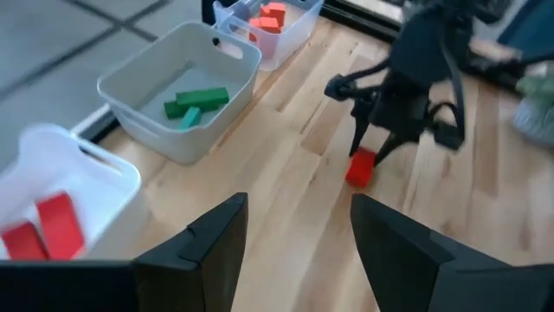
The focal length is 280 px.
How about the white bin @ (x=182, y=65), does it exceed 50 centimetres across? no
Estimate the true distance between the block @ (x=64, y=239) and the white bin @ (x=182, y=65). The direct distance between the block @ (x=64, y=239) and the white bin @ (x=182, y=65) works out to 30.4 centimetres.
